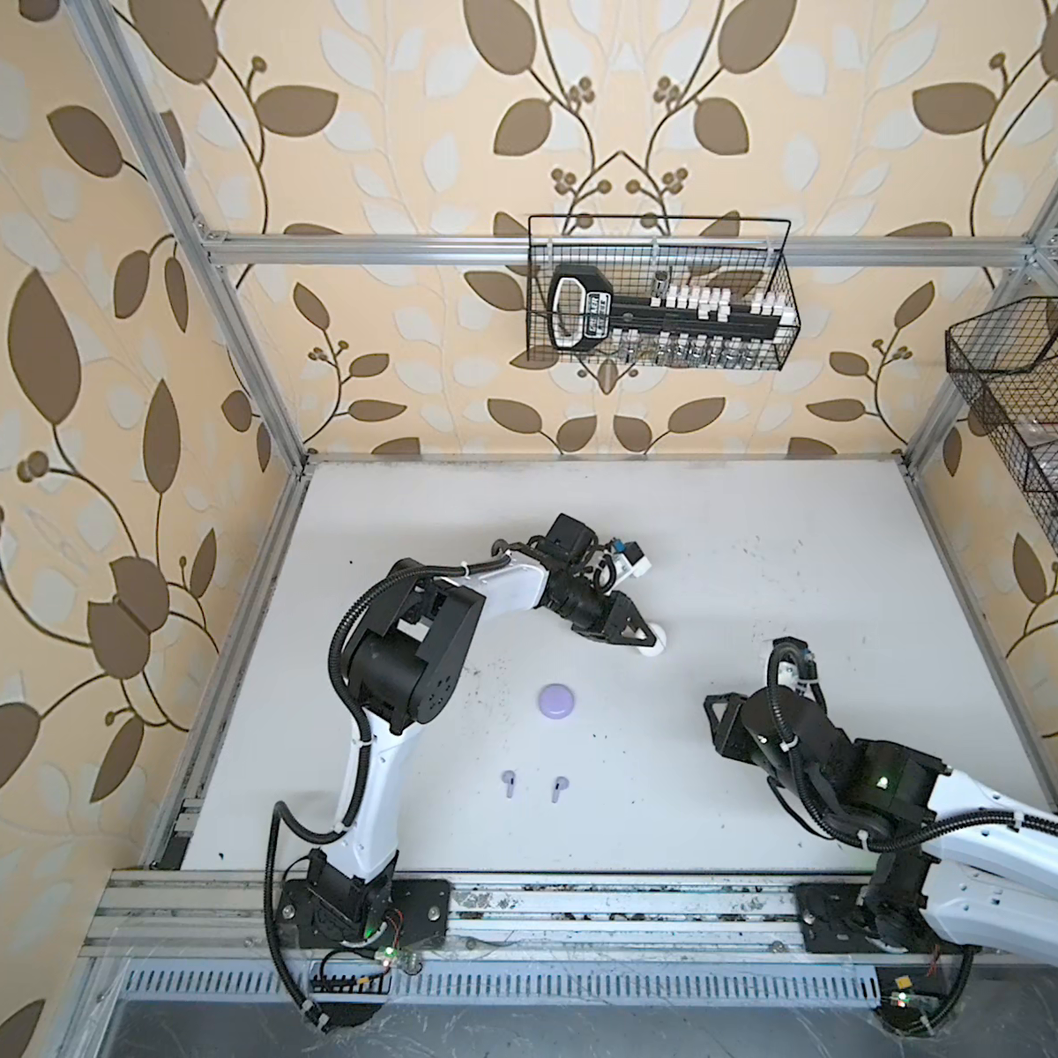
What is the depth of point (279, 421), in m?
1.185
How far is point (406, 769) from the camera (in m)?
0.632
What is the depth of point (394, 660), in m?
0.572
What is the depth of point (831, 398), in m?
1.145
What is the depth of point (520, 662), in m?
0.968
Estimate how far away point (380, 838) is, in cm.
64.2
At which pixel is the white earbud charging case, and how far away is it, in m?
(659, 647), 0.929 m
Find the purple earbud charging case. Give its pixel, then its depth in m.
(553, 700), 0.917 m
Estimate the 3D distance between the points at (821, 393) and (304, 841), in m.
1.029
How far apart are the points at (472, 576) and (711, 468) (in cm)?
69.2
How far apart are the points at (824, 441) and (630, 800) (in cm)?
77.0
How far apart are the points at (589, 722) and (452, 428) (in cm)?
60.1
